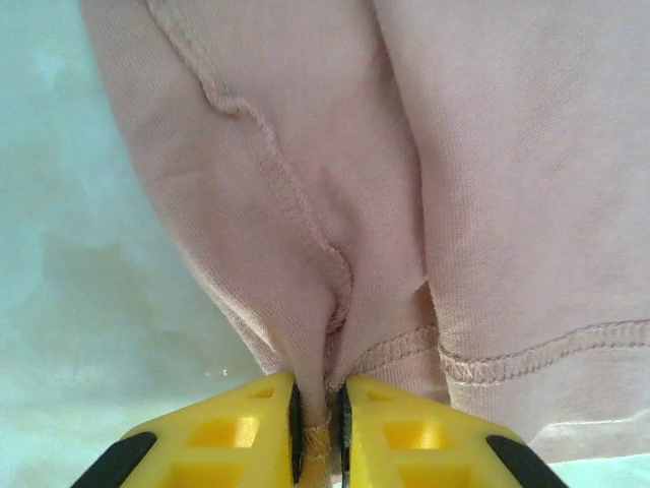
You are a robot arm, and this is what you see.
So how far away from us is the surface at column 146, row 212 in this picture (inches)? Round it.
4 inches.

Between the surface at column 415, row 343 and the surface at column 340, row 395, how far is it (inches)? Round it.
1 inch.

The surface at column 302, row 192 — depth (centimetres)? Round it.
10 centimetres.

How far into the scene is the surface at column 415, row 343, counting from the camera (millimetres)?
104 millimetres.

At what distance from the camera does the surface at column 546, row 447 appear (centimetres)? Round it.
11 centimetres.

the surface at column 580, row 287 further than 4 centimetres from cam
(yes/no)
Yes.

